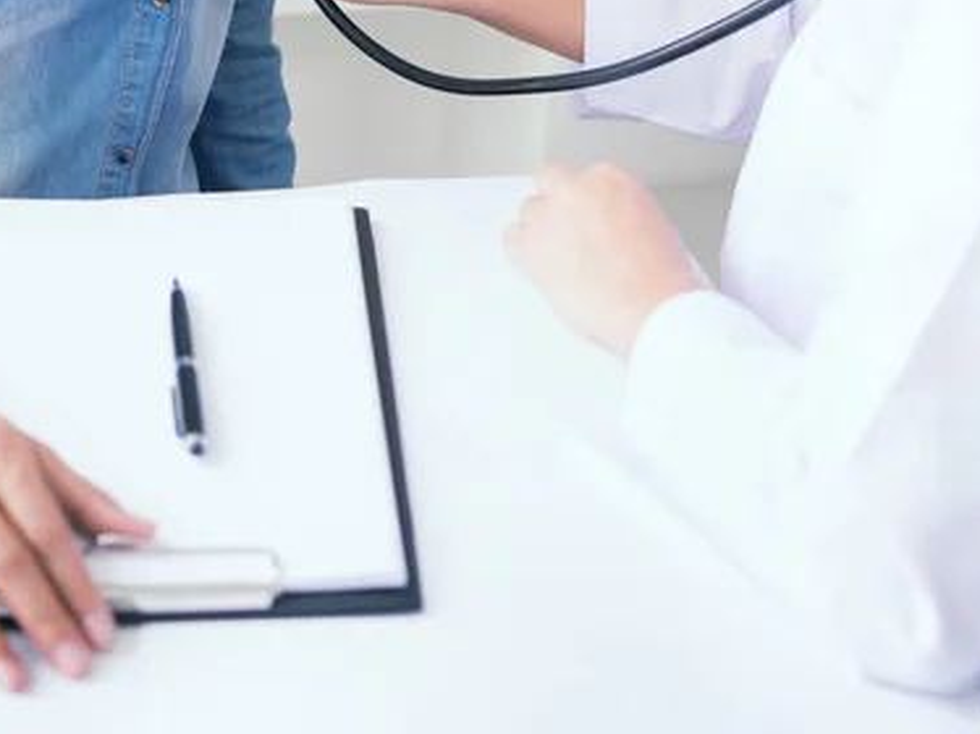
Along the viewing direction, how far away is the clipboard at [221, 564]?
1.19 meters
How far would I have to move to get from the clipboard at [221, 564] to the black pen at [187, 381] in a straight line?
0.12 meters
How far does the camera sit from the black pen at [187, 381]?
1.28 meters
